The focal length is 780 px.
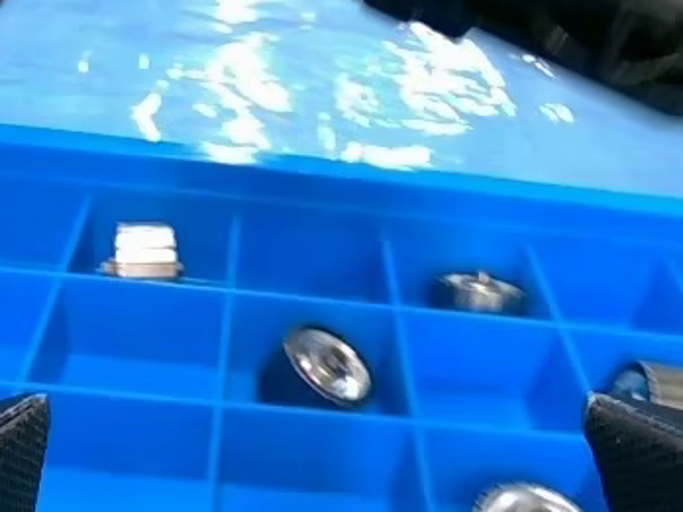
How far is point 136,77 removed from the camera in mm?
441

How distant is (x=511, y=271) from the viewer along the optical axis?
0.287 meters

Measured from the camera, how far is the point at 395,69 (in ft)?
1.649

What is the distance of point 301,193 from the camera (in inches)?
10.54

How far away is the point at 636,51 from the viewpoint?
0.125 m

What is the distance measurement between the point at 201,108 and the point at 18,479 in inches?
13.99

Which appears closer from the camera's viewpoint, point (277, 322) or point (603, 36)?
point (603, 36)

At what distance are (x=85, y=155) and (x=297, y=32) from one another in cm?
30.3

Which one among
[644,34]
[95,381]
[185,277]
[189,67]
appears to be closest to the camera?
[644,34]

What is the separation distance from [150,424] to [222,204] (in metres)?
0.093

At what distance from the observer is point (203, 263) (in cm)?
27.4

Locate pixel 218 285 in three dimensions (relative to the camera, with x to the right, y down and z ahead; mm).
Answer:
(-44, 11, 275)

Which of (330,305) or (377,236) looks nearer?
(330,305)

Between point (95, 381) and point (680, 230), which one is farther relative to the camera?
point (680, 230)

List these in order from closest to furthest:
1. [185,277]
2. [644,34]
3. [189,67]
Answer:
[644,34] → [185,277] → [189,67]

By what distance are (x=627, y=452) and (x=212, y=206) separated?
0.631 feet

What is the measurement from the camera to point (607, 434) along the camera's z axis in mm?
100

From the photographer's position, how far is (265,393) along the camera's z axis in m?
0.230

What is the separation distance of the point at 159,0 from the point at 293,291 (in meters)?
0.343

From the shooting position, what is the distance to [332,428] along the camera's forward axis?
204 millimetres

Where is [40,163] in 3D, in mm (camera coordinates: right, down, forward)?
(-102, -32, 253)

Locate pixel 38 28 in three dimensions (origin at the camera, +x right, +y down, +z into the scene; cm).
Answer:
(-19.1, -14.5, 47.7)

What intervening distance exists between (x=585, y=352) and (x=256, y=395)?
105mm
